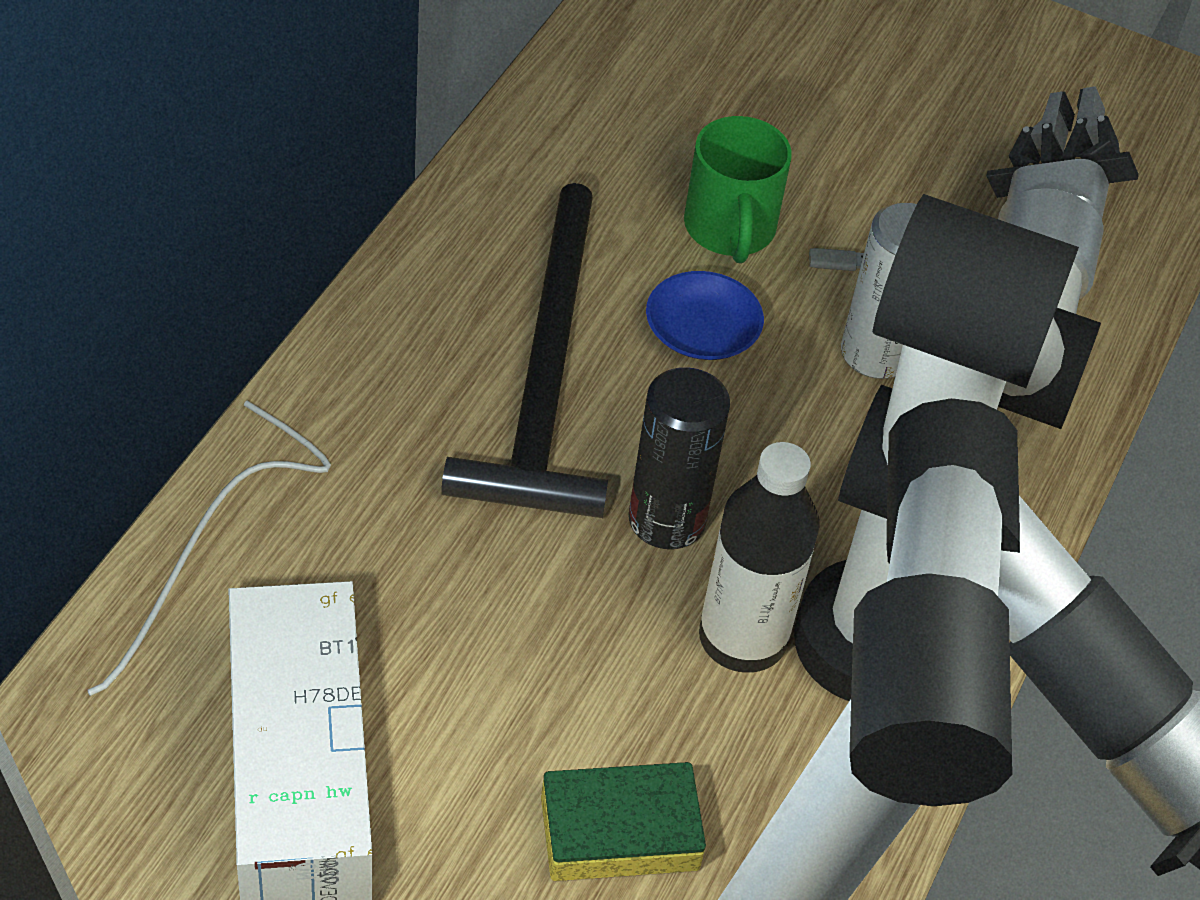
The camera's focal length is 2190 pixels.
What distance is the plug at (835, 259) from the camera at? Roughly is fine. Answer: 1.6 m.
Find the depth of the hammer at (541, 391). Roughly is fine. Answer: 1.5 m.
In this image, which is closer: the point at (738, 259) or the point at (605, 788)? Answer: The point at (605, 788).
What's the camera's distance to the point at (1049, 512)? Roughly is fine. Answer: 1.5 m.
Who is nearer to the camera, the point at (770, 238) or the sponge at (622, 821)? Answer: The sponge at (622, 821).
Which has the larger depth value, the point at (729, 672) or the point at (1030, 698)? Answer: The point at (1030, 698).
